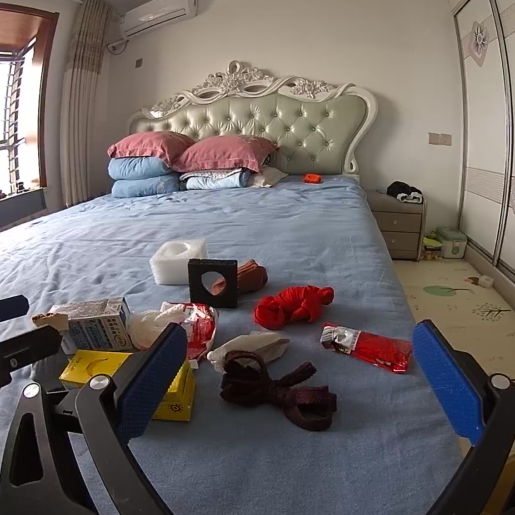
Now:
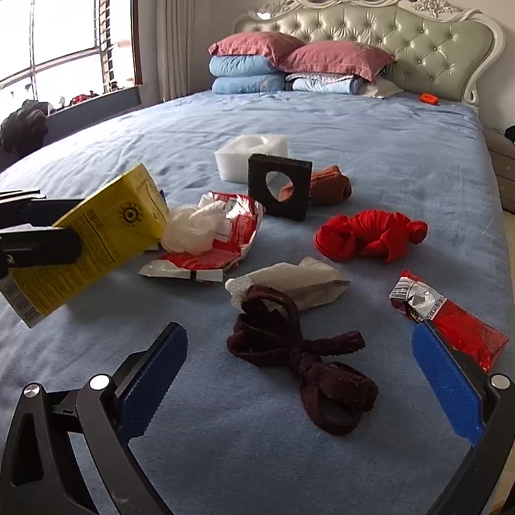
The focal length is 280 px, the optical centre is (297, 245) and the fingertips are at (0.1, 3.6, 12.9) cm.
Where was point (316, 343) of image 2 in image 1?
[284, 378]
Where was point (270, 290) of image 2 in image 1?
[241, 352]
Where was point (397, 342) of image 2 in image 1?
[336, 369]
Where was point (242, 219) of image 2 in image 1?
[201, 321]
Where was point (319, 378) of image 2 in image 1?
[295, 398]
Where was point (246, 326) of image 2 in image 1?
[232, 380]
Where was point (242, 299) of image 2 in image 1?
[223, 363]
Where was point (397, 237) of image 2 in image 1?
[313, 302]
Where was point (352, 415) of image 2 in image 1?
[326, 413]
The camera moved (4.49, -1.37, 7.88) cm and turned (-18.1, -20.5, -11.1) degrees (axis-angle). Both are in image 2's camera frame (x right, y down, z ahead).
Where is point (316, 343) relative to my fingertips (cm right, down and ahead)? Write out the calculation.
Match in image 1: (284, 378)
Lens distortion: too large to triangulate
Estimated depth ≈ 16.0 cm
Right of the camera ≈ 1.1 cm
Down from the camera ≈ 5.9 cm
From the fingertips = (right, down, depth) − fingertips = (1.1, 5.9, 16.0) − (0.1, 3.6, 12.9) = (1.0, 2.3, 3.1) cm
Is that point where the fingertips would close? no
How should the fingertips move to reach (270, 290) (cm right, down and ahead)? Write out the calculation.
Match in image 1: (241, 352)
Lens distortion: too large to triangulate
Estimated depth ≈ 16.9 cm
Right of the camera = (x − centre x) × depth / focal length = (270 − 297) × 16.9 / 280 = -1.6 cm
Down from the camera = (y − centre y) × depth / focal length = (290 − 245) × 16.9 / 280 = 2.7 cm
From the fingertips = (right, down, depth) − fingertips = (-1.6, 2.7, 16.9) − (0.1, 3.6, 12.9) = (-1.7, -0.9, 4.0) cm
Is that point where the fingertips would close? no
